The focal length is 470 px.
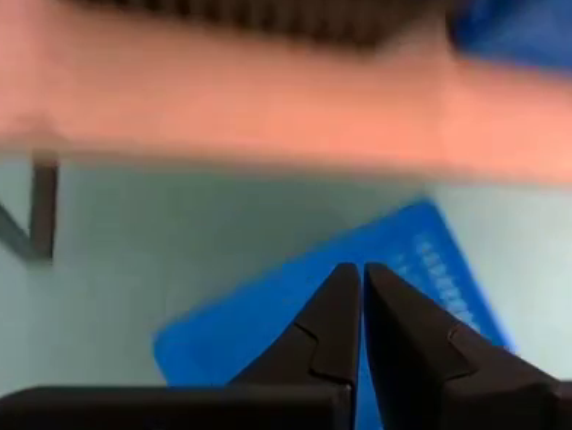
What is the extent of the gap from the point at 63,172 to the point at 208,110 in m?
0.159

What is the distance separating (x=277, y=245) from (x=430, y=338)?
20.3 centimetres

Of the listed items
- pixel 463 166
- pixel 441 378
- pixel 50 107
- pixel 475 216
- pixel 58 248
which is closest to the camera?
pixel 441 378

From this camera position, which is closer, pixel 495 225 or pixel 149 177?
pixel 149 177

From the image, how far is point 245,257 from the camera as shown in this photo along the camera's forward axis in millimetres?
262

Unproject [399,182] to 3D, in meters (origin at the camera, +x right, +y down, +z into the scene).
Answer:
(0.074, -0.021, 0.303)

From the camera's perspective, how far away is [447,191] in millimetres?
312

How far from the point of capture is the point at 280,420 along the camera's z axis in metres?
0.035

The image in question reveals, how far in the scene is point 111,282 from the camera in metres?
0.241

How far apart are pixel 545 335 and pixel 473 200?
0.101 meters

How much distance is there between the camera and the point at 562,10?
4.79 inches

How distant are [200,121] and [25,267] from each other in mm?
159

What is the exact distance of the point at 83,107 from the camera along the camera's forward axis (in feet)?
0.368

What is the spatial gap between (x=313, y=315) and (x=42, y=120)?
75 mm

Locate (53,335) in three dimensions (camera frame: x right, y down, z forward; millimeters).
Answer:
(-107, 56, 228)

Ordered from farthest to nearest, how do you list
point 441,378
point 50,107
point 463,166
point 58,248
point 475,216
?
point 475,216
point 58,248
point 463,166
point 50,107
point 441,378

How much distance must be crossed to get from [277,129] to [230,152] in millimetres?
14

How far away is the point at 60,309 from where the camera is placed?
232 mm

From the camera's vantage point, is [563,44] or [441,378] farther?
[563,44]

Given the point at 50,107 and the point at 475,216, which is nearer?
the point at 50,107

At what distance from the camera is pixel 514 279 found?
0.307 metres

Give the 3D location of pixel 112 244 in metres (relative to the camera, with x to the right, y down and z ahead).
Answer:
(-0.086, 0.015, 0.246)

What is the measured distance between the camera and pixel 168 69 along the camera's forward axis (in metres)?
0.120
